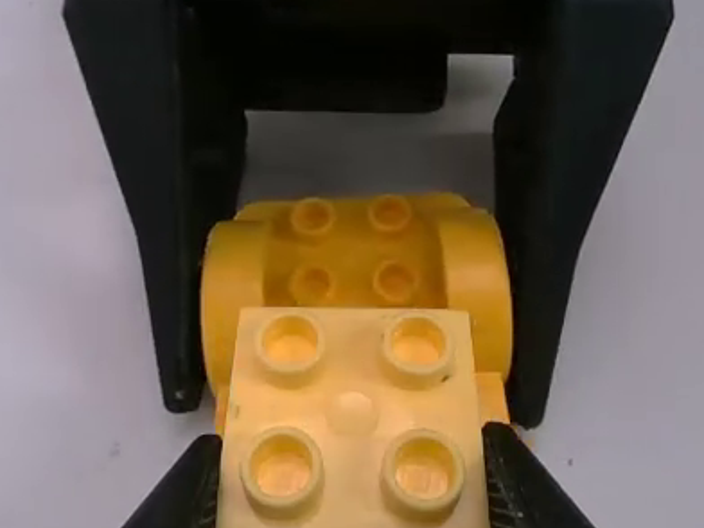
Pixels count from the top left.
How far is the surface at <139, 500> away from the surface at <557, 216>?
A) 9.5 cm B) 19.5 cm
A
What's the camera depth reading for the surface at <139, 500>?
A) 13.7 cm B) 27.0 cm
A
What depth does the camera see the surface at <473, 0> at?
A) 22.2 cm B) 12.1 cm
B
Determine the distance from the surface at <44, 496> to the surface at <72, 313>.
A) 4.0 cm B) 2.8 cm
A
quick q: the surface at <557, 216> under 20 cm from the cam?
A) Yes B) No
A
